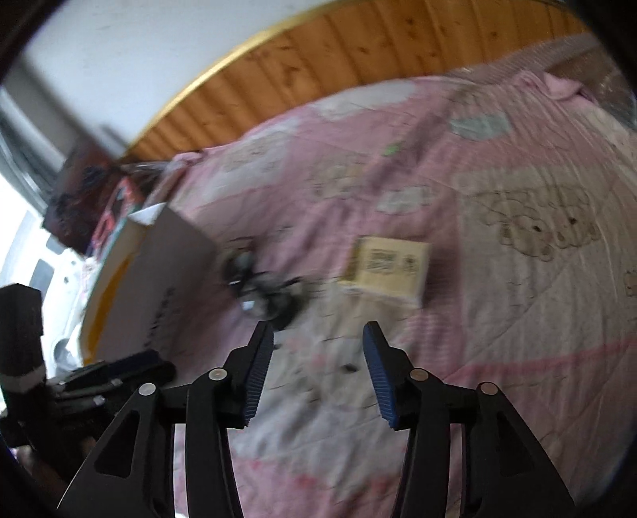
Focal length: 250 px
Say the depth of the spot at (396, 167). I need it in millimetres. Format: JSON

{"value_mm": 281}

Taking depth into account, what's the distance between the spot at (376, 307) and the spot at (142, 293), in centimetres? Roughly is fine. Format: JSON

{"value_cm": 30}

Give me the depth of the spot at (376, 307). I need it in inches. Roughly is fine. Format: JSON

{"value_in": 8}

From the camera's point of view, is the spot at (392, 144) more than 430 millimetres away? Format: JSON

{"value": false}

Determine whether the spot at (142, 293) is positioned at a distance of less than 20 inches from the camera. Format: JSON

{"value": true}

